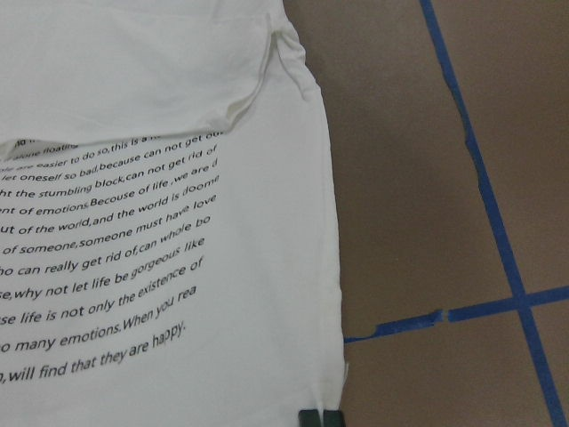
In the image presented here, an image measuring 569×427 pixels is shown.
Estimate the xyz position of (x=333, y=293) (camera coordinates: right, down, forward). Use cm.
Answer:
(3.5, 5.8, 29.5)

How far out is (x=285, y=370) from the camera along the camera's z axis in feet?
0.908

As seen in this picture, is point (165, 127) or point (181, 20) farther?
point (181, 20)

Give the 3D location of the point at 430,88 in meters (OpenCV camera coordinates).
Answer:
(0.132, -0.113, 0.375)

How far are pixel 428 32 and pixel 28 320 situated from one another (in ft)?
1.382

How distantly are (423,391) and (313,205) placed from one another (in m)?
0.172

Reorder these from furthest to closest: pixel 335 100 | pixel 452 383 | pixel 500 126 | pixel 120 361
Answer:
pixel 335 100, pixel 500 126, pixel 452 383, pixel 120 361

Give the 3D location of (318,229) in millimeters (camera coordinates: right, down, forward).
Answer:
(26, 13, 319)

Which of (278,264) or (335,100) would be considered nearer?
(278,264)

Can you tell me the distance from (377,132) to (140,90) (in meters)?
0.229

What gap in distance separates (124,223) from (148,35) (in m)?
0.193

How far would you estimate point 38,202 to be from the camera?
0.360 m

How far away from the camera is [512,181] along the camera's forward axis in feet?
1.125

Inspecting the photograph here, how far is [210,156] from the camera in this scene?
360 mm

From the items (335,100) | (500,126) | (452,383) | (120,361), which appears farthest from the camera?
(335,100)

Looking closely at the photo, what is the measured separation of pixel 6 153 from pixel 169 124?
6.20 inches

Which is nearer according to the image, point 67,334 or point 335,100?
point 67,334

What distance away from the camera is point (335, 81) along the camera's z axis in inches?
15.57

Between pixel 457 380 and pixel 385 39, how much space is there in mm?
308

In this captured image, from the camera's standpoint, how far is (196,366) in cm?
29.3

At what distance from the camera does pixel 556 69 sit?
354 mm

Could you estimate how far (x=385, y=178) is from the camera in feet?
1.205

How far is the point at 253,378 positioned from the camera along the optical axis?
28.4cm
